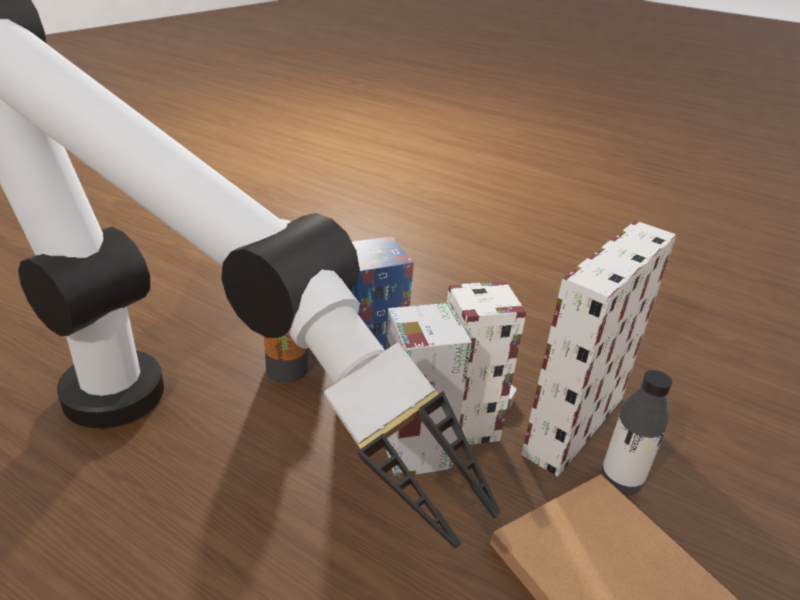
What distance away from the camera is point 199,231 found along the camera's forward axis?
2.081 feet

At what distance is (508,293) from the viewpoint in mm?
753

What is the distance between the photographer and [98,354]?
776mm

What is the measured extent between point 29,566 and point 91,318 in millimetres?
262

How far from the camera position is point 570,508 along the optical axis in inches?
28.44

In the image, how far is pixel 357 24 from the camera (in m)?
3.089

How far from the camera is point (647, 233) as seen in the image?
77.1 centimetres

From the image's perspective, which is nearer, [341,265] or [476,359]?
[341,265]

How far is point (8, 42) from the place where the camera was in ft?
2.080

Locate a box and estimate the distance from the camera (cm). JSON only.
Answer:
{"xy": [489, 354], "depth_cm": 74.6}

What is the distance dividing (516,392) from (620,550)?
0.279m

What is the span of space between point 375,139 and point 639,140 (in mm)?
781

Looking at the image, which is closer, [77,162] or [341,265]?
[341,265]

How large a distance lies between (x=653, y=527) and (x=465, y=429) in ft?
0.777

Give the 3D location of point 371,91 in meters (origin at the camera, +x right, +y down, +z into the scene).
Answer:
(-0.095, -0.694, 2.146)

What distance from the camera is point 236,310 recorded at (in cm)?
65.8

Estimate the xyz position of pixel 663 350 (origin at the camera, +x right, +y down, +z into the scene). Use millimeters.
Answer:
(418, 80, 1023)

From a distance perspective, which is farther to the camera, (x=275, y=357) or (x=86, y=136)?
(x=275, y=357)
